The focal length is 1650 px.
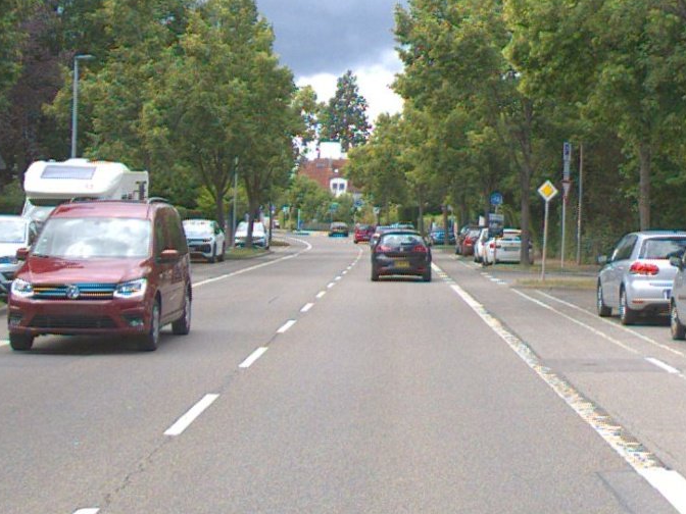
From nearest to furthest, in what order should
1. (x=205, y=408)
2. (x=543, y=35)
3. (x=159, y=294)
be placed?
(x=205, y=408) → (x=159, y=294) → (x=543, y=35)

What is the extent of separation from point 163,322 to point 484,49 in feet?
115

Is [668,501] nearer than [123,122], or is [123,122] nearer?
[668,501]

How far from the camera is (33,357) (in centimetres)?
1964

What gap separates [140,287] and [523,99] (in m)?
36.6

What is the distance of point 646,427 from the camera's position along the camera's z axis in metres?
12.8

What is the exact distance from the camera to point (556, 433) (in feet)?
41.0

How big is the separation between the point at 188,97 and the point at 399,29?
26.4ft

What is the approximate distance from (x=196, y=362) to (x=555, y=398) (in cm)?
510

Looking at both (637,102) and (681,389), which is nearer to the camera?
(681,389)

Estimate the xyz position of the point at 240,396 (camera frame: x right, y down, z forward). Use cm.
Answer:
(-93, 121, 1529)

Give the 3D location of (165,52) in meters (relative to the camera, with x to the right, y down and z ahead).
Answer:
(-5.55, -6.17, 52.68)

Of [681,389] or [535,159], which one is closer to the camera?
[681,389]

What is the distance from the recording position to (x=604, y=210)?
217 ft

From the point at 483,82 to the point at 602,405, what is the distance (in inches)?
1776

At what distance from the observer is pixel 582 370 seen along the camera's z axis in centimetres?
1804

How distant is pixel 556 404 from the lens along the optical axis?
14.7 m

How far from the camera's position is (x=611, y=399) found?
1516 centimetres

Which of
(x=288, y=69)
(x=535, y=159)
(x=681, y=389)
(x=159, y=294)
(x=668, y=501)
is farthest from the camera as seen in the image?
(x=288, y=69)

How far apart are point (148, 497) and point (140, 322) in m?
11.1

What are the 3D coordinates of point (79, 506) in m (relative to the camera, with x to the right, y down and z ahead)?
(-1.45, 1.32, 9.36)

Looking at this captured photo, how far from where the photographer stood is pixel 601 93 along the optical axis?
154 ft

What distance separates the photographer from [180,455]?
11.3m
